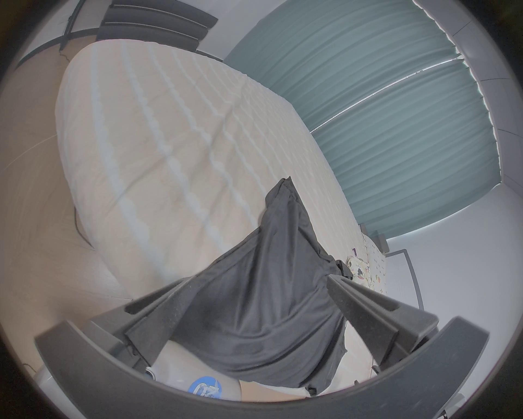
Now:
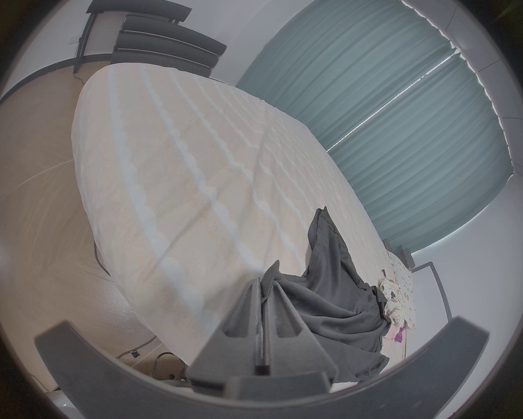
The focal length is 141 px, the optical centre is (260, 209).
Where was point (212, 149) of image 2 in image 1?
[176, 115]
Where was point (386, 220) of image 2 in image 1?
[365, 204]
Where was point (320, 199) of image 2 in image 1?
[288, 171]
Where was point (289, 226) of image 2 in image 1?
[243, 187]
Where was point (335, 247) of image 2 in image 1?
[295, 214]
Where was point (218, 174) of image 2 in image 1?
[178, 136]
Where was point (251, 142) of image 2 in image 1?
[219, 111]
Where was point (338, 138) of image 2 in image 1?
[323, 120]
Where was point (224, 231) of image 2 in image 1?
[175, 181]
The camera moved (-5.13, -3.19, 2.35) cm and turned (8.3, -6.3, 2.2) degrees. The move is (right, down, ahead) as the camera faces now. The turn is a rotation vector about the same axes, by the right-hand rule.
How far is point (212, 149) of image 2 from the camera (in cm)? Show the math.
Match in image 1: (176, 115)
Lens distortion: too large to triangulate
Estimated depth: about 20.7 cm
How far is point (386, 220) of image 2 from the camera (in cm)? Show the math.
Match in image 1: (365, 204)
Lens distortion: too large to triangulate
Estimated depth: about 132.6 cm
